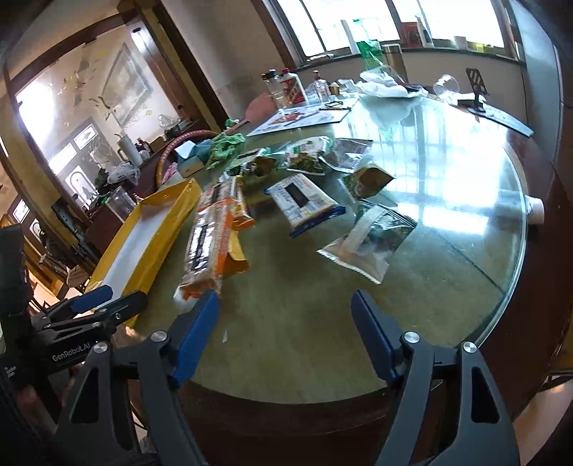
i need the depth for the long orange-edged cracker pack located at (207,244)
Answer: about 23.5 cm
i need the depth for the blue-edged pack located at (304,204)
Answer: about 25.6 cm
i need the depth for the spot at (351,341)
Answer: about 17.9 cm
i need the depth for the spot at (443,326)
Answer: about 14.6 cm
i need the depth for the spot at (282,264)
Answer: about 27.4 cm
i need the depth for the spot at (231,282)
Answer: about 28.6 cm
